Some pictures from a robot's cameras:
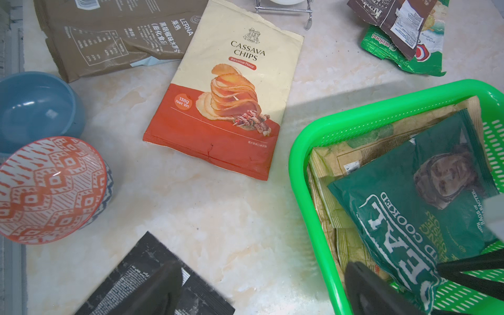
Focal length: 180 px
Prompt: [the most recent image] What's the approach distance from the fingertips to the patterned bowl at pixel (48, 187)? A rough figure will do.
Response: roughly 11cm

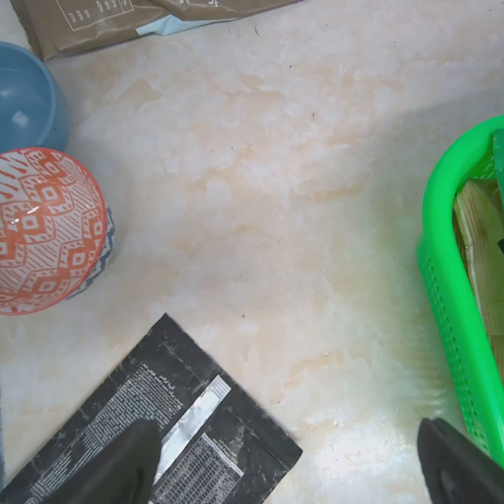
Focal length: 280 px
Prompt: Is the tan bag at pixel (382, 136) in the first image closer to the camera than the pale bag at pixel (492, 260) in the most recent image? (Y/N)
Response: N

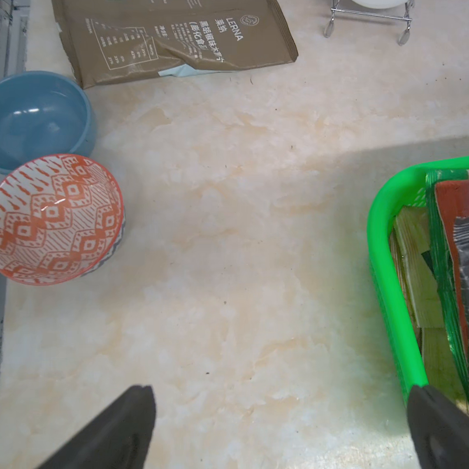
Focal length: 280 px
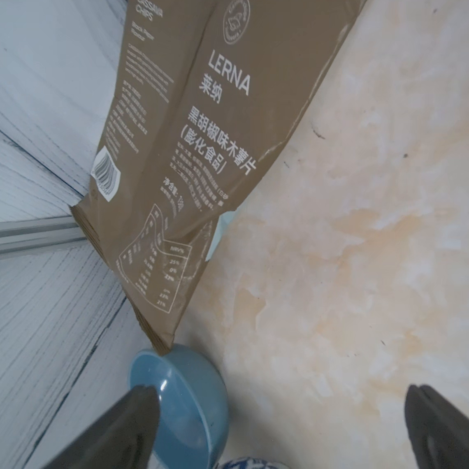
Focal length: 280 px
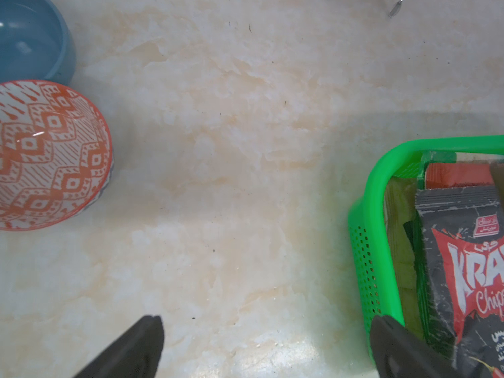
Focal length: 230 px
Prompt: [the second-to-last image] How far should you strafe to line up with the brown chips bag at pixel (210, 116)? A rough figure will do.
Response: left 4cm

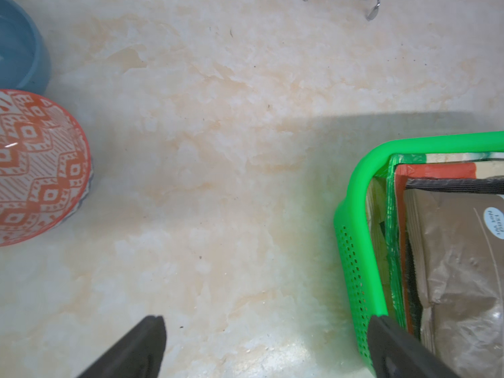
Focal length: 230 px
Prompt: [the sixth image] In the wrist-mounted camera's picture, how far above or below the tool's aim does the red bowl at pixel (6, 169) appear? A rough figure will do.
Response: up 2cm

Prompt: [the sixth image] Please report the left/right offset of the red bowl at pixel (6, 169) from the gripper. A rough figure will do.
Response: left 22cm

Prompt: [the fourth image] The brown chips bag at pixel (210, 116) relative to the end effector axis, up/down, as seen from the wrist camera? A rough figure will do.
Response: up 7cm

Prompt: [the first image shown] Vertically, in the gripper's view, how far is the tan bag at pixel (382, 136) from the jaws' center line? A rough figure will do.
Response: up 1cm

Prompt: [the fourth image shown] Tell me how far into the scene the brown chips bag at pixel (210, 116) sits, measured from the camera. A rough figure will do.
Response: roughly 19cm

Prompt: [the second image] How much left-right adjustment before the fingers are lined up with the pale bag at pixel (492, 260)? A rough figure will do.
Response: right 15cm

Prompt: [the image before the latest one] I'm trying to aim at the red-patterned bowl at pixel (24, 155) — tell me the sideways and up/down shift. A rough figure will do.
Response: left 21cm; up 3cm

